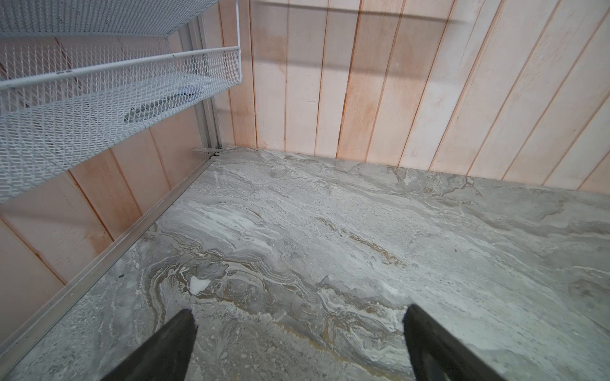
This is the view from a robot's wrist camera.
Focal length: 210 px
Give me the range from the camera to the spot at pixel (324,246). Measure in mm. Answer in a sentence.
The spot at pixel (324,246) lies at roughly 268 mm from the camera.
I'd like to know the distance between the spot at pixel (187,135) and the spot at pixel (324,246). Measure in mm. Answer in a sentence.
The actual distance between the spot at pixel (187,135) and the spot at pixel (324,246) is close to 345 mm.
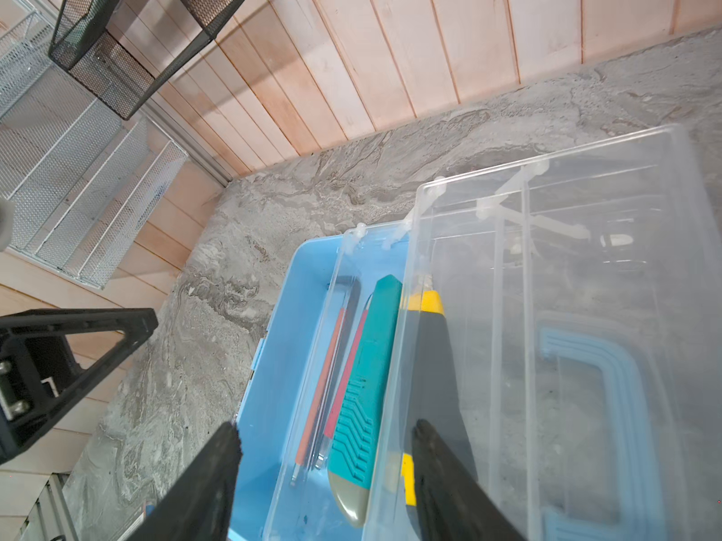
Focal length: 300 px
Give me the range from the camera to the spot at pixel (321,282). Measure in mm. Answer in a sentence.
The spot at pixel (321,282) lies at roughly 389 mm from the camera.
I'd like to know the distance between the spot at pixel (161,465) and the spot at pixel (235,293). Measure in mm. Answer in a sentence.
The actual distance between the spot at pixel (161,465) and the spot at pixel (235,293) is close to 257 mm.
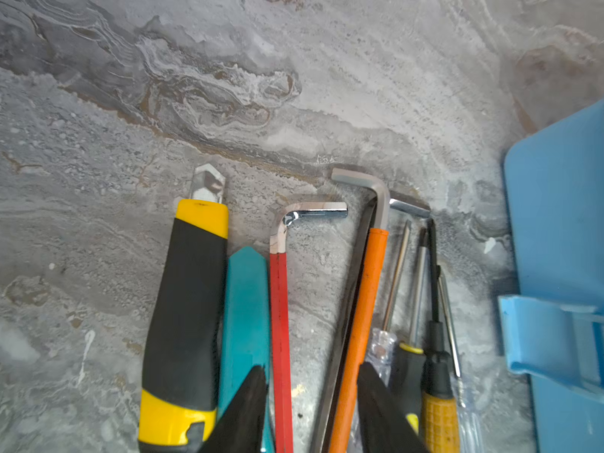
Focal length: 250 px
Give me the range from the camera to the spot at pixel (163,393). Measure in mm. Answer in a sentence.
The spot at pixel (163,393) lies at roughly 135 mm from the camera.
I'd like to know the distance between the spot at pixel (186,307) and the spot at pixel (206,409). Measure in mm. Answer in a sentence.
The actual distance between the spot at pixel (186,307) and the spot at pixel (206,409) is close to 54 mm.
